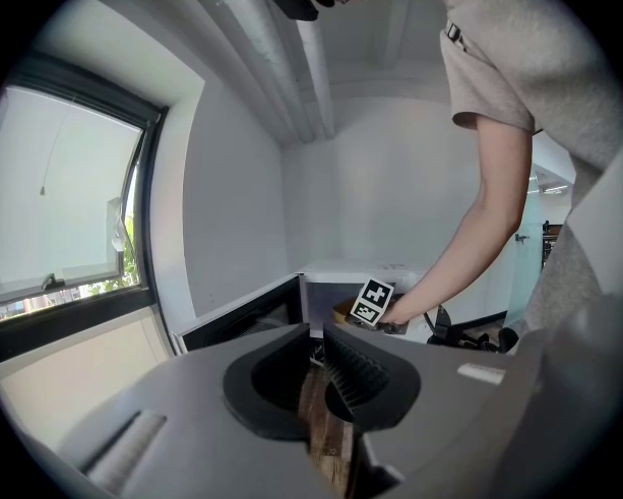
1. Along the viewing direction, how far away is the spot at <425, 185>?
3.7 feet
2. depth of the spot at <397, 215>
4.0 feet
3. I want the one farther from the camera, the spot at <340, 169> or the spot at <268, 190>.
The spot at <340, 169>
